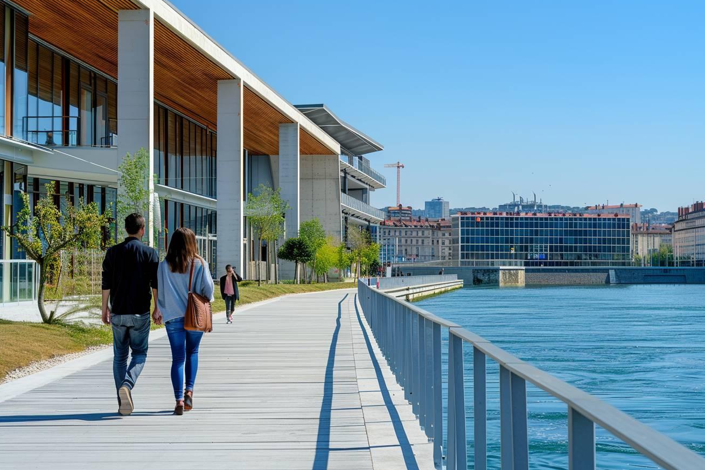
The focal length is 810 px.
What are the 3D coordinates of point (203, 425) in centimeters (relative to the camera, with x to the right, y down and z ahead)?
(-142, 181, 770)

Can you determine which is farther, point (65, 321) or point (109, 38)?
point (109, 38)

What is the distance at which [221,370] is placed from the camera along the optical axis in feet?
39.8

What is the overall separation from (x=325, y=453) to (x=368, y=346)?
9.10 metres

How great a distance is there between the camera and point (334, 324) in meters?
22.2

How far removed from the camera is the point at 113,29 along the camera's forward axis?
3099 cm

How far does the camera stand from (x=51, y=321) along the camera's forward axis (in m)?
17.0

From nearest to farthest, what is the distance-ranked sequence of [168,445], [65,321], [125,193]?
[168,445]
[65,321]
[125,193]

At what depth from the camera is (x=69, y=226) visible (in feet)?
56.7

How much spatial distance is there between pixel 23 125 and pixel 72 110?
190 inches

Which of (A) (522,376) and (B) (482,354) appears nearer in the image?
(A) (522,376)

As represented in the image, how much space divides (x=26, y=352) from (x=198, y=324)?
6360mm

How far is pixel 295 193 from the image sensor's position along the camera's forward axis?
2180 inches

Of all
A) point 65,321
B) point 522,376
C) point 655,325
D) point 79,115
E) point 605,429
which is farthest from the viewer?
point 655,325

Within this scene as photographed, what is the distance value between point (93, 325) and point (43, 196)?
15.7 m

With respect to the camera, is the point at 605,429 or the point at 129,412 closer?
the point at 605,429

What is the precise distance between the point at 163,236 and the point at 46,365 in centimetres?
2319

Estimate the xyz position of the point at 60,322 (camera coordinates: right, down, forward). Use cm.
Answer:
(-620, 185, 1714)

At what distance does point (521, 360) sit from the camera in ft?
11.8

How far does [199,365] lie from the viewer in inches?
506

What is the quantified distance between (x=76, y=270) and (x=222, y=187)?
22.8 m

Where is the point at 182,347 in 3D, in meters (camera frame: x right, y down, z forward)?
(-1.71, 1.13, 8.13)

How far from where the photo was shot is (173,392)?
9800mm
